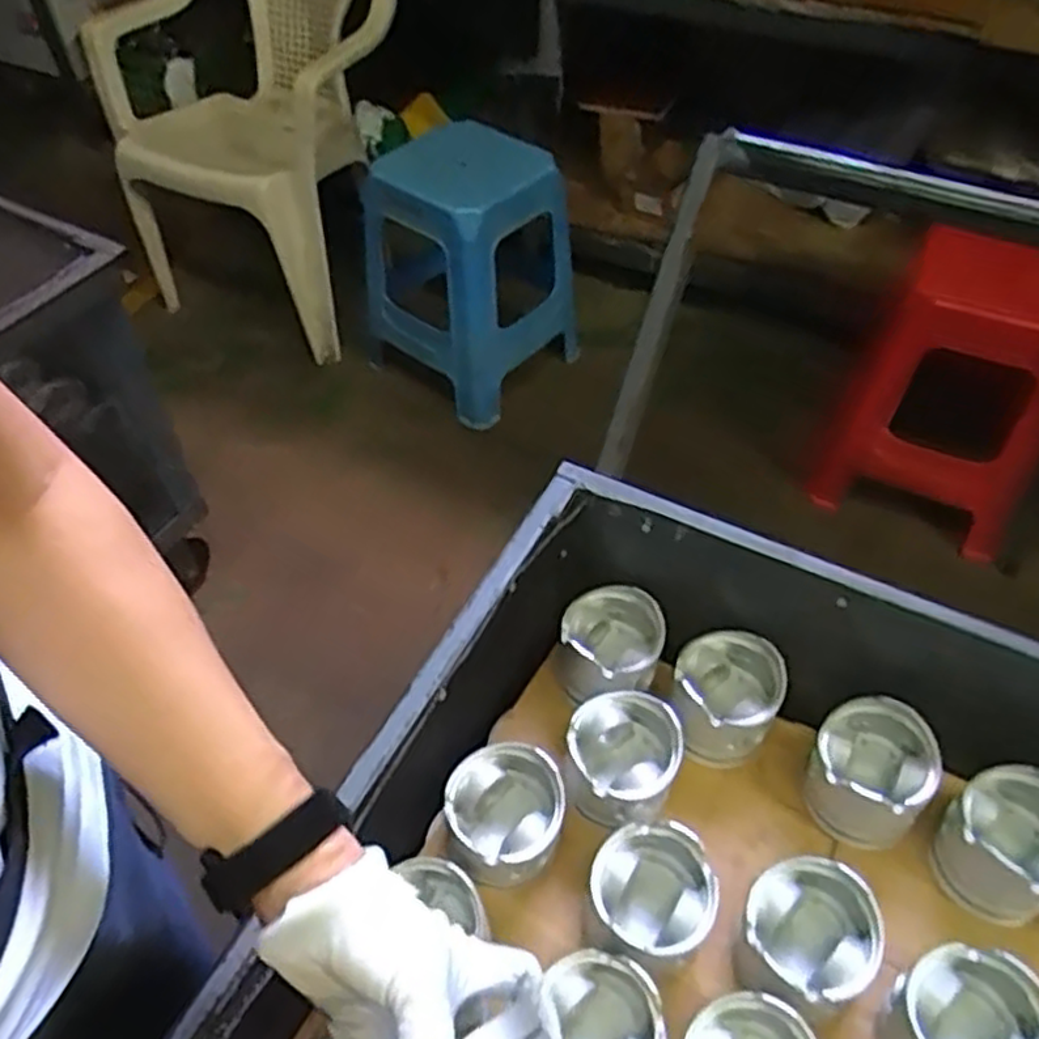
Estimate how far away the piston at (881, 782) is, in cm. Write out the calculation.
Edge pixels: (872, 695), (872, 850)
Physical span ≈ 13.2 cm
Span in the image = 850 − 695 = 155 px
Focal length ≈ 830 px
Distance = focal length × physical span / span in the image = 830 × 13.2 / 155 = 70.7 cm
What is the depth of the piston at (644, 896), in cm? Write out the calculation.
Edge pixels: (655, 822), (655, 973)
Physical span ≈ 11.7 cm
Span in the image = 973 − 822 = 151 px
Distance = focal length × physical span / span in the image = 830 × 11.7 / 151 = 64.3 cm
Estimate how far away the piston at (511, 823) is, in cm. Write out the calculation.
Edge pixels: (506, 741), (506, 887)
Physical span ≈ 11.7 cm
Span in the image = 887 − 741 = 146 px
Distance = focal length × physical span / span in the image = 830 × 11.7 / 146 = 66.5 cm
